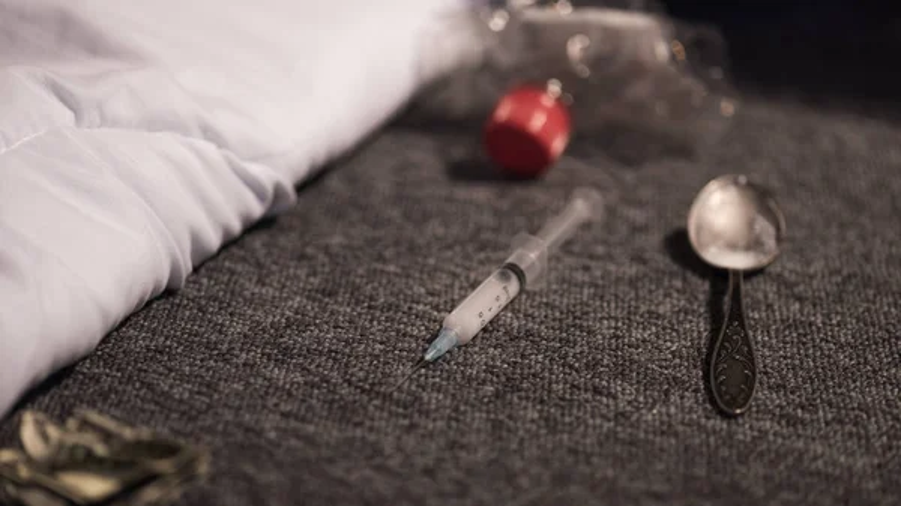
Not the length, the width: how wide is the spoon handle seen at (x=733, y=355) (millimeters)? -> Approximately 12 millimeters.
